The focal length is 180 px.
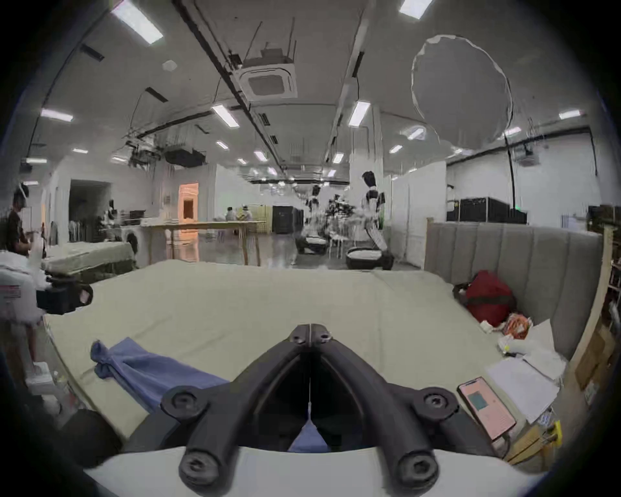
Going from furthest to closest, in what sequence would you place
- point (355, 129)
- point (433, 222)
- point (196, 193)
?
point (196, 193), point (355, 129), point (433, 222)

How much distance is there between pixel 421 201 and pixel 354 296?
278.4 cm

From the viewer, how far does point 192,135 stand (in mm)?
6296

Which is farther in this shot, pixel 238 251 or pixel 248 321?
pixel 238 251

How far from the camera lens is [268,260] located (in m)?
3.58

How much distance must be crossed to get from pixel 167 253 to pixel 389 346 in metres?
3.32

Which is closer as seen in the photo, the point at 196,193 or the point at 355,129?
the point at 355,129

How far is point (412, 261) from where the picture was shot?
9.776 feet

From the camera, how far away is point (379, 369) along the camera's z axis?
0.33 metres

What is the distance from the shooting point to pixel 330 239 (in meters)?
4.19

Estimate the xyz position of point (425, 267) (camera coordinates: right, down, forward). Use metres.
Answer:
(0.788, 0.130, 1.105)

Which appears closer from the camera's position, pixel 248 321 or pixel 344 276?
pixel 248 321

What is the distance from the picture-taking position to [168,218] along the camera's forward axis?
6230 millimetres

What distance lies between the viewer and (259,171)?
26.560ft

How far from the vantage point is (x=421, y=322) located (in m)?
0.50

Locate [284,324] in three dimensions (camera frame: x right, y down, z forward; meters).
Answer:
(-0.080, 0.228, 0.519)

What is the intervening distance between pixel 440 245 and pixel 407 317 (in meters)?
0.64

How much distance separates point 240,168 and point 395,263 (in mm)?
8034

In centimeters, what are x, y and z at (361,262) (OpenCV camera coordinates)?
(70.6, 19.7, 250.5)

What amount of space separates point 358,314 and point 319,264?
2.61m

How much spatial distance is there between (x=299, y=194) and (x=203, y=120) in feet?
18.33

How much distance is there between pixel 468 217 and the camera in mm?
3044

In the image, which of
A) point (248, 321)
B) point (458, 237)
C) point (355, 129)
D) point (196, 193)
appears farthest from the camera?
point (196, 193)
